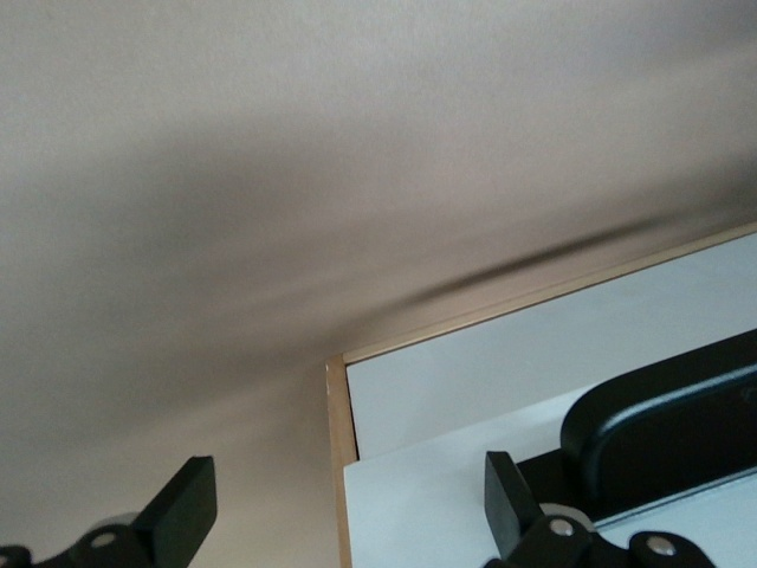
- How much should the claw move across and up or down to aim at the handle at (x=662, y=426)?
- Right by 9.7 centimeters, up by 2.2 centimeters.
